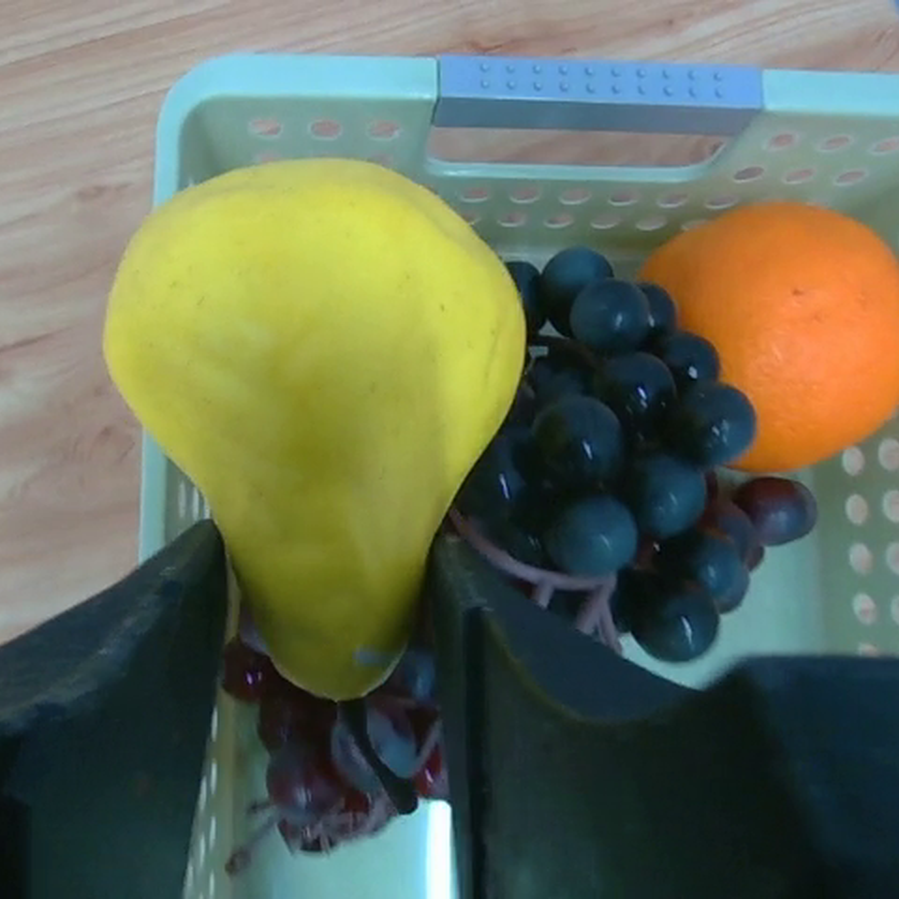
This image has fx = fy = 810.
In the camera's view, would moving the gripper a little to the right bring it sideways nearer to the orange ball?
Options: no | yes
yes
Does the orange ball appear somewhere other than right of the photo's centre?
Options: no | yes
no
Suppose the photo fades out column by column, beginning on the right. Is the pale green basket at (594, 90) gone before the middle of the picture?
Options: yes | no
yes
Suppose both were swapped for identical balls at the same spots. Which ball would appear tinier, the yellow pear-shaped fake fruit at (323, 375) or the orange ball?
Options: the orange ball | the yellow pear-shaped fake fruit
the orange ball
